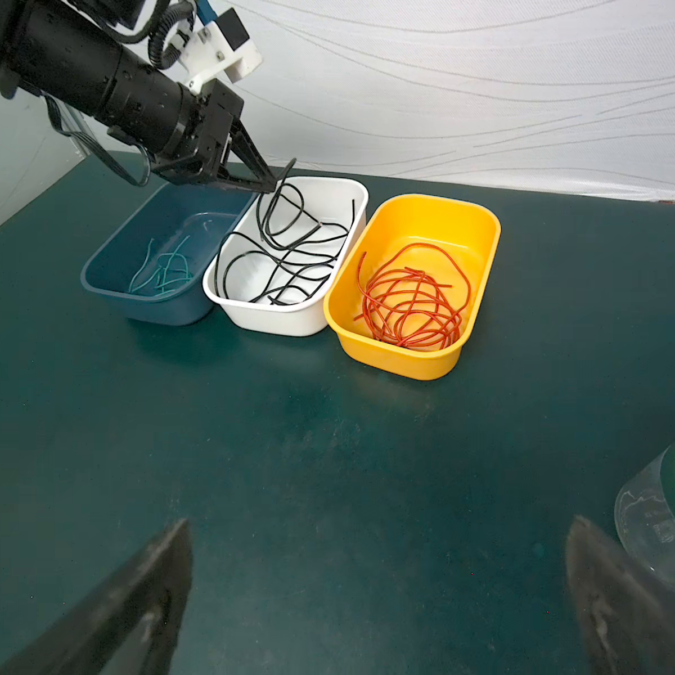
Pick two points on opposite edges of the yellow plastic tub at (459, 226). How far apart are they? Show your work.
Actual span ≈ 17.4 cm
Edges: (345, 259), (479, 303)
Span in pixels = √((479 - 345)² + (303 - 259)²) = 141 px
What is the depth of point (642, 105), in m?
0.523
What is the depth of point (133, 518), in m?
0.356
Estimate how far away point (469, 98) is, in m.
0.573
